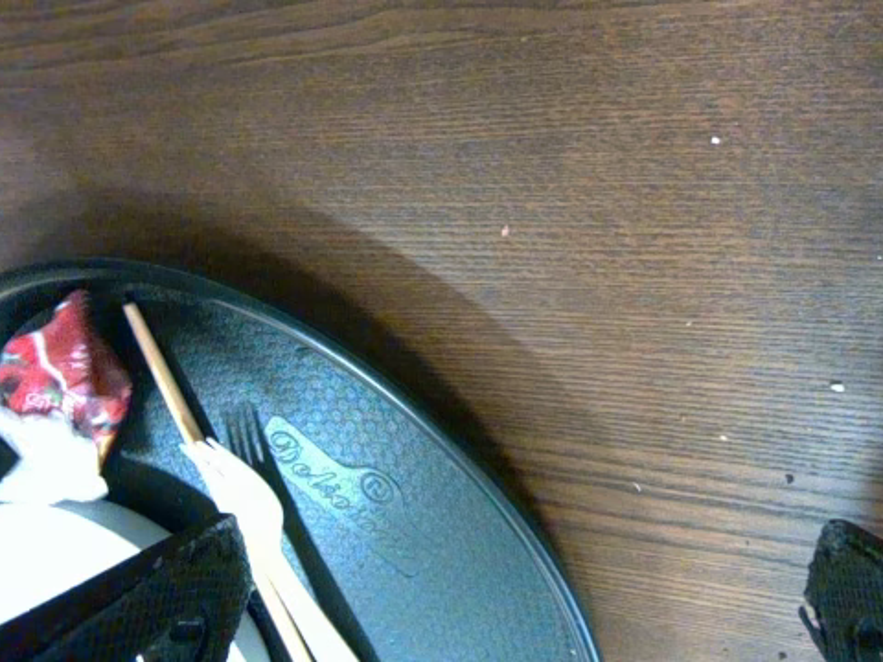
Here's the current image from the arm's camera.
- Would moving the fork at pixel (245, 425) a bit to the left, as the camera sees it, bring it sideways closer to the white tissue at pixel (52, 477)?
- Yes
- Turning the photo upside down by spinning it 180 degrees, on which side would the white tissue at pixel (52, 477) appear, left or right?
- Right
